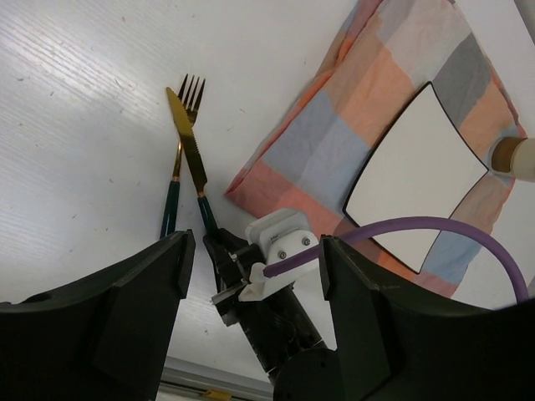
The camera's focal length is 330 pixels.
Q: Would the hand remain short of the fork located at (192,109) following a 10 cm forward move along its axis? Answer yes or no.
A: yes
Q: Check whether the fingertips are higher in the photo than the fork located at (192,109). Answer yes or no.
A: no
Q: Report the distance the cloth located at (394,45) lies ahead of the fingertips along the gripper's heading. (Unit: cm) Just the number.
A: 32.6
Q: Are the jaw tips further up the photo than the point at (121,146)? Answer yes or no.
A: no
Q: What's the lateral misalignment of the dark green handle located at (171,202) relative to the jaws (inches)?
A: left by 3.8
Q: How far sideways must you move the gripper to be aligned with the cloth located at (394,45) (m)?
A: right by 0.161
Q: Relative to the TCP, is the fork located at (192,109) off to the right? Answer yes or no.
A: no
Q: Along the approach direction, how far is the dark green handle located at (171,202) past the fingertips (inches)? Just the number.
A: 5.5
